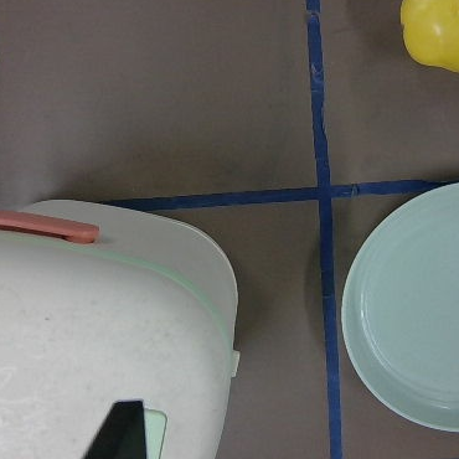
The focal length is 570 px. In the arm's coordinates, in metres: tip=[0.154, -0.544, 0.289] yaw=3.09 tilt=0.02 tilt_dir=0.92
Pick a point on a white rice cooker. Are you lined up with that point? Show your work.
White rice cooker: pixel (41, 315)
Where the gripper would land: (296, 233)
Offset right in the image ≈ -0.123 m
Offset up in the image ≈ -0.005 m
Image right, in the arm's axes = (cos(yaw), sin(yaw)) = (cos(3.09), sin(3.09)) = (-0.999, 0.052)
Image up, in the arm's axes = (-sin(yaw), cos(yaw)) = (-0.052, -0.999)
Move = offset right · image right + offset up · image up = -0.123 · (-0.999, 0.052) + (-0.005) · (-0.052, -0.999) = (0.123, -0.001) m
New position = tip + move = (0.154, -0.544) + (0.123, -0.001) = (0.277, -0.545) m
Distance to move = √(0.123² + (-0.001)²) = 0.123 m
Lined up (within 0.02 m)? 0.123 ≥ 0.02, so no
